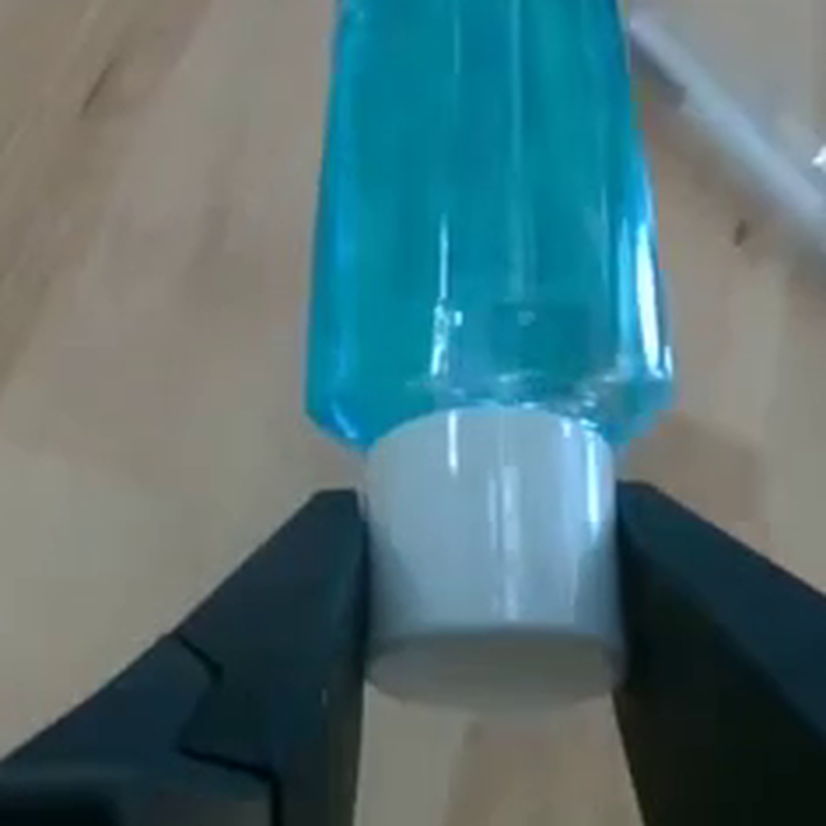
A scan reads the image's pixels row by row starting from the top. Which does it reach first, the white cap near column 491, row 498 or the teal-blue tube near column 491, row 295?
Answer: The teal-blue tube
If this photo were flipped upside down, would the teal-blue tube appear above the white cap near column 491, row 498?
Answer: No
